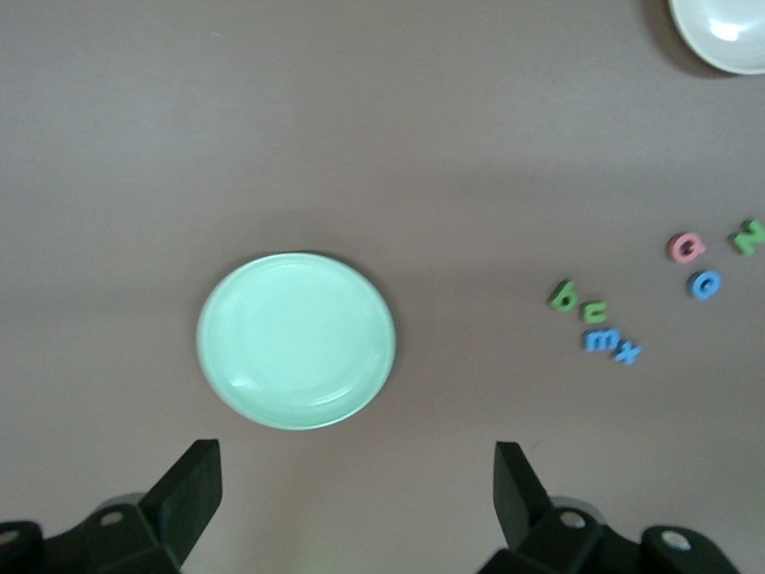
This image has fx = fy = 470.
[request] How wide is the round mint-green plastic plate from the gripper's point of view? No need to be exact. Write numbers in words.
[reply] twenty centimetres
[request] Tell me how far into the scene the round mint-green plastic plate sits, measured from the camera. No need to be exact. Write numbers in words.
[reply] fifty centimetres
